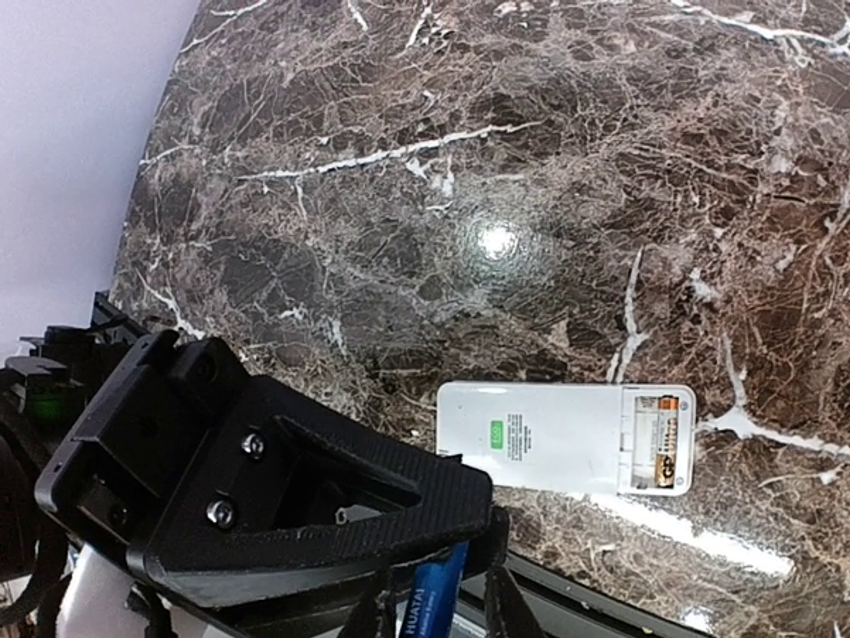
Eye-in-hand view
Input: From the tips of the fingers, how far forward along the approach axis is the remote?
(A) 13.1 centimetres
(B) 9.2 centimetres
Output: A
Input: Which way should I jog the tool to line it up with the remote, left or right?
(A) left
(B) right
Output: B
